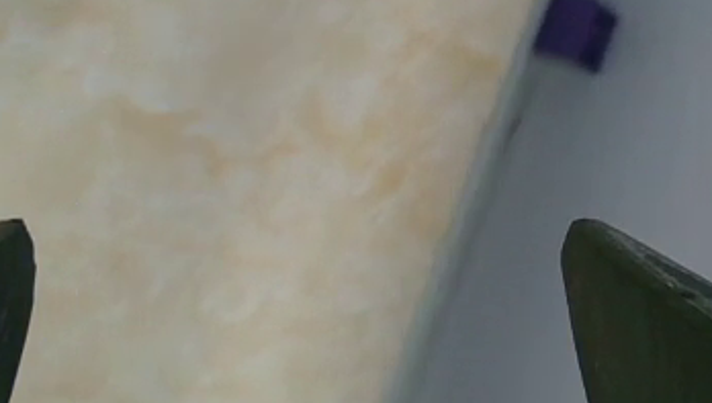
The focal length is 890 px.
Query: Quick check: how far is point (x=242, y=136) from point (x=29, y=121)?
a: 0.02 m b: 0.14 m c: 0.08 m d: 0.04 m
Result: c
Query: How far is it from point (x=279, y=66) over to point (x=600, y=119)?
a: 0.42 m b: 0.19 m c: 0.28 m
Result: b
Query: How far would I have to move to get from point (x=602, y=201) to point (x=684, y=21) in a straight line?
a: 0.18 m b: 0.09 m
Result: b
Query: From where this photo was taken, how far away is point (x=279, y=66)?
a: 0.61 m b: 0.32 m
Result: b
